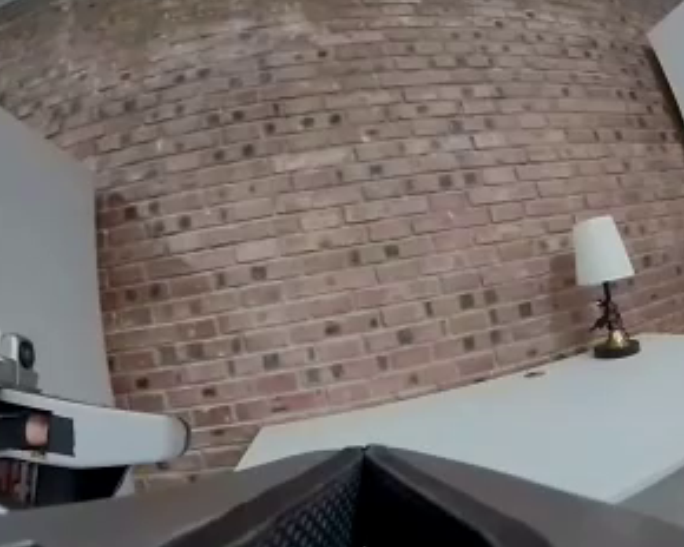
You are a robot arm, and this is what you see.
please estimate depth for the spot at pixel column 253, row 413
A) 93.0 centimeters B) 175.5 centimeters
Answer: A)
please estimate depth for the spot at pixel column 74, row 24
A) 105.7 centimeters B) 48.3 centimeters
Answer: A)
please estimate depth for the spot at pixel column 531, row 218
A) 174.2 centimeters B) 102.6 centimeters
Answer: B)
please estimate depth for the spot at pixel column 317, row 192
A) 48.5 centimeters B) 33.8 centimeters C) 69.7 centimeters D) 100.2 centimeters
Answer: D)
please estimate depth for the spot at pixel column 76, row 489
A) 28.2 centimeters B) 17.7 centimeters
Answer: B)
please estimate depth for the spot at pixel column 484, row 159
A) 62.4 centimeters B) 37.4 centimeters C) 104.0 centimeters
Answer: C)
